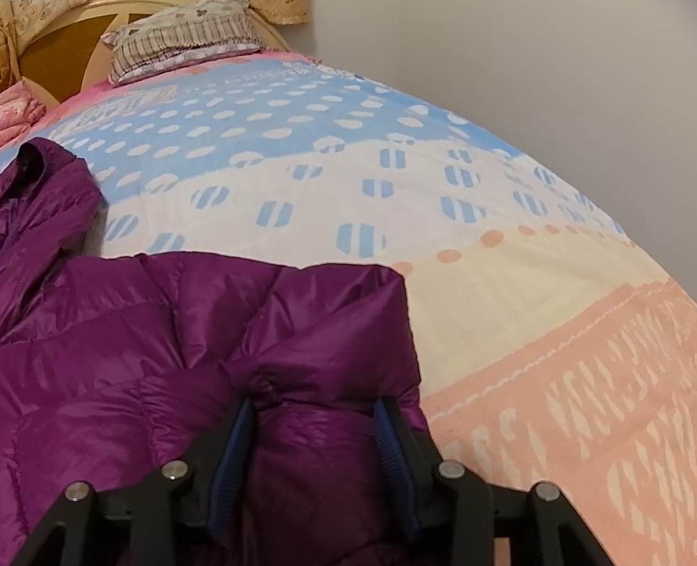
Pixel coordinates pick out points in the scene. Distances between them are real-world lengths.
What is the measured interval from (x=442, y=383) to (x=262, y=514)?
7.9 centimetres

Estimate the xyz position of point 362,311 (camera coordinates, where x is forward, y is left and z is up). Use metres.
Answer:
(0.111, -0.004, -0.009)

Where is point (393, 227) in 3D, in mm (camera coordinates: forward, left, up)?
(190, -26, 32)

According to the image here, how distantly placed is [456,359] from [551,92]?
1.124 metres

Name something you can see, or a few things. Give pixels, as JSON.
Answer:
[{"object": "headboard", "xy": [58, 48]}, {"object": "striped pillow", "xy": [186, 36]}]

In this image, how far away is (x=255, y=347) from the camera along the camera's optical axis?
0.376 feet

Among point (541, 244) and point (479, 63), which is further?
point (479, 63)

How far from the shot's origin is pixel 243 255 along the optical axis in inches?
6.75

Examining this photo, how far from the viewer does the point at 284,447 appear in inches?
3.65

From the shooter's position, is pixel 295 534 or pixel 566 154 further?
pixel 566 154

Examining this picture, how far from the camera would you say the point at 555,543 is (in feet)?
0.148

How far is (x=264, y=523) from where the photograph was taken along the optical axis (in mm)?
74

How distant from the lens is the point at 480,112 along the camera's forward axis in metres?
1.145

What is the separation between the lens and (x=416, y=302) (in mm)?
151

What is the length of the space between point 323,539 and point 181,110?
51.5cm

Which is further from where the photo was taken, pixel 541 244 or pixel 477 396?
pixel 541 244

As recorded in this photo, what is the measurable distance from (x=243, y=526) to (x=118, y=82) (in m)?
1.236

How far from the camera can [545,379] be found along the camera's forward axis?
12.2 centimetres
